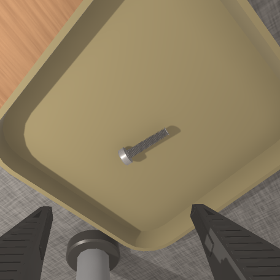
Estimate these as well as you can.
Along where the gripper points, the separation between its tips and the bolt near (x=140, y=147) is 184 millimeters.
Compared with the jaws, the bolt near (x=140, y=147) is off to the right.
